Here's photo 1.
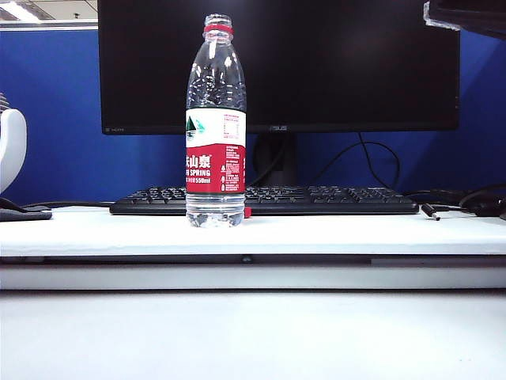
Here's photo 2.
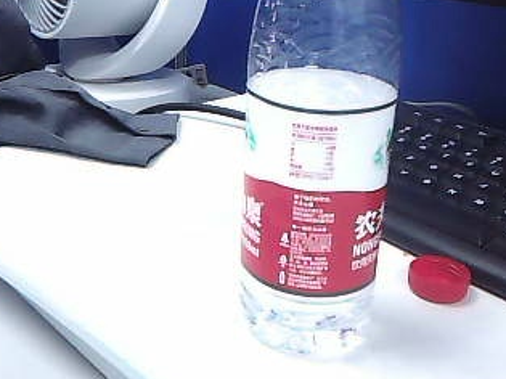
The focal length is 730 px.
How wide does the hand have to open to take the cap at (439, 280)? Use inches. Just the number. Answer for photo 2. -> 1.3
